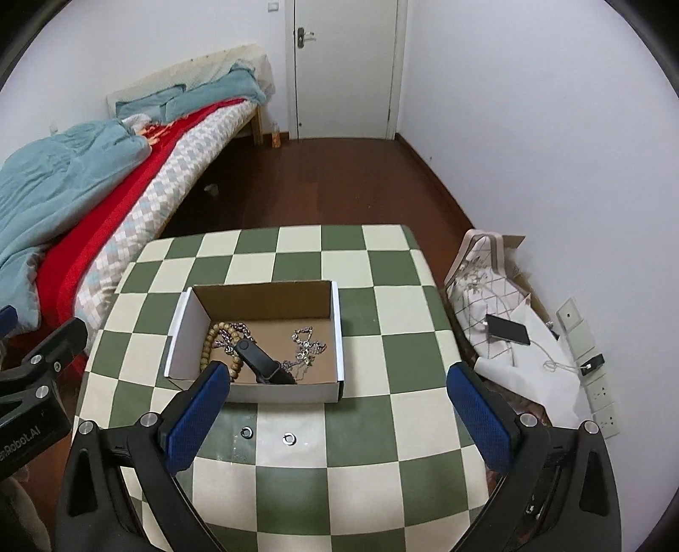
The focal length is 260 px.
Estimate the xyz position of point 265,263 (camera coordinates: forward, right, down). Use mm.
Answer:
(404, -116, -39)

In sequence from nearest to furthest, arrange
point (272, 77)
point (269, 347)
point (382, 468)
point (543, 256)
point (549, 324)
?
point (382, 468)
point (269, 347)
point (549, 324)
point (543, 256)
point (272, 77)

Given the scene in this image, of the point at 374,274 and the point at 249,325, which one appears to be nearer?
the point at 249,325

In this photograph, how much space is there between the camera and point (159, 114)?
1264 mm

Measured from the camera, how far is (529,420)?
60 millimetres

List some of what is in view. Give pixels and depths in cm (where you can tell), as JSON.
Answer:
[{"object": "cable", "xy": [551, 365]}, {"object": "white door", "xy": [346, 69], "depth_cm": 152.0}, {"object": "open cardboard box", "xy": [335, 330]}, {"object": "black band", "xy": [260, 364]}, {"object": "wooden bead bracelet", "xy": [213, 344]}, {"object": "silver chain", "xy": [306, 344]}]

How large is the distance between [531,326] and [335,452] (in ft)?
2.270

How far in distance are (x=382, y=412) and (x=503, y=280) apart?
697mm

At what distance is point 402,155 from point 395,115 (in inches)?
17.65

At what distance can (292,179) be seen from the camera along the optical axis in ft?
4.889

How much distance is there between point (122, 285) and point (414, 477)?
549 mm

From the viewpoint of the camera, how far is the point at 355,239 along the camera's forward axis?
447 mm

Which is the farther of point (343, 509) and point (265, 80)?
point (265, 80)

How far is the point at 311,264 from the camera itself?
40.6 centimetres

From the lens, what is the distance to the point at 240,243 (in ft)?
1.429

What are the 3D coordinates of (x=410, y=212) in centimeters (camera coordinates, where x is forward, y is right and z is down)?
(129.6, 37.7, -39.8)

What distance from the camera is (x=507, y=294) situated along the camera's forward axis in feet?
2.301

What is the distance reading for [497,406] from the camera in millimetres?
70
